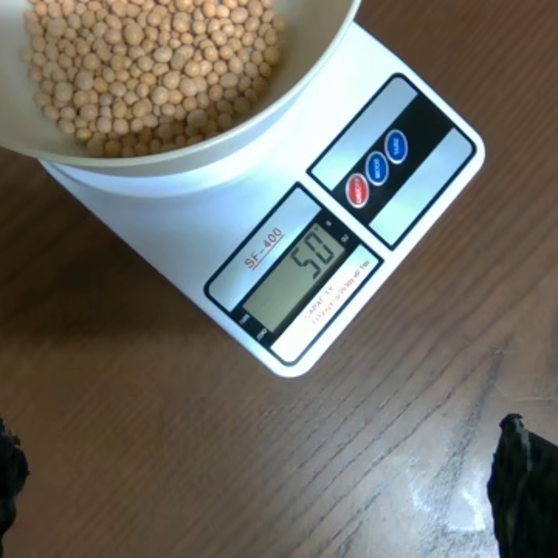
Moving straight along its axis, the tool tip reaches the level of the white scale seen at <296, 223> after six inches.
The fingertips would draw even with the display seen at <313, 256> after a forward move of six inches.
In the photo, the white scale seen at <296, 223> is found to the right of the gripper.
